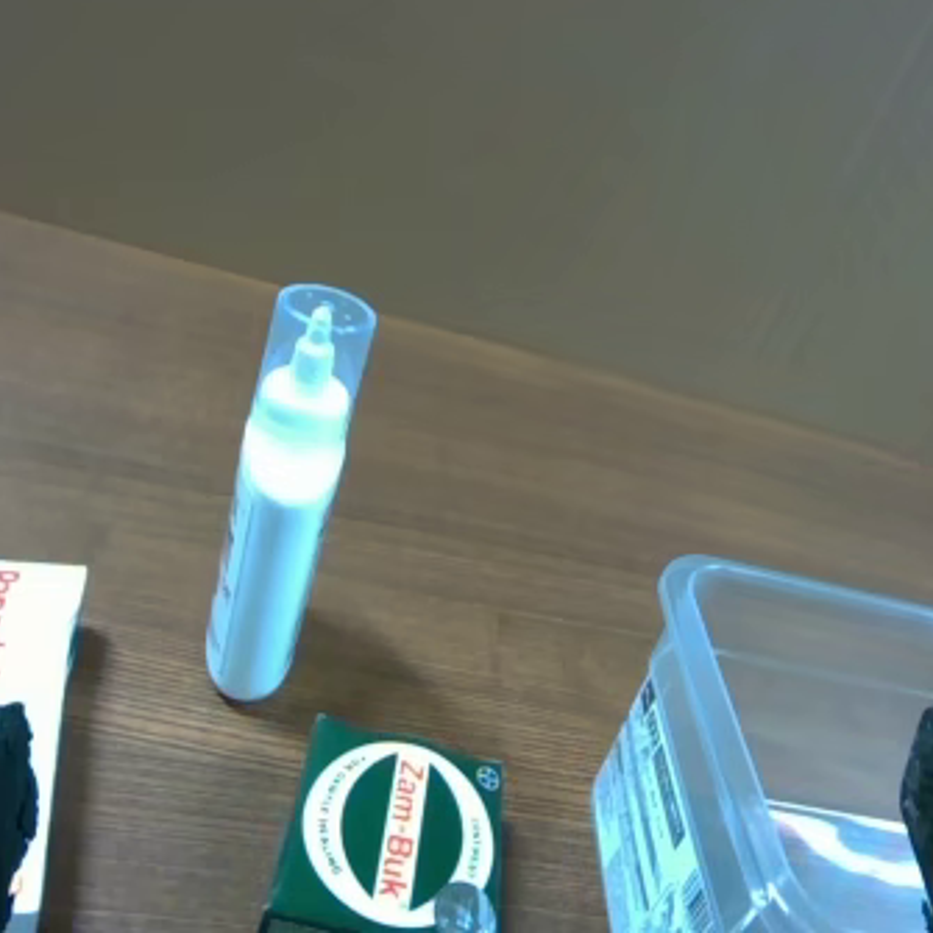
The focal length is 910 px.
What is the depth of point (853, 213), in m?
0.591
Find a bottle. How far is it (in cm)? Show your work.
Pixel: (321, 330)
Edge pixels: (238, 483), (330, 505)
Apparent span = √((330 − 238)² + (505 − 483)²) = 95 px
Actual span ≈ 2.8 cm
Distance from the camera = focal length × actual span ÷ apparent span = 910 × 2.8 ÷ 95 = 26.8 cm
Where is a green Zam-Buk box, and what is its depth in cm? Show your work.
Pixel: (396, 822)
Edge pixels: (291, 822), (498, 876)
Apparent span = √((498 − 291)² + (876 − 822)²) = 214 px
Actual span ≈ 5.9 cm
Distance from the camera = focal length × actual span ÷ apparent span = 910 × 5.9 ÷ 214 = 25.1 cm
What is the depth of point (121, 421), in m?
0.423
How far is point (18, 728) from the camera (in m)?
0.095
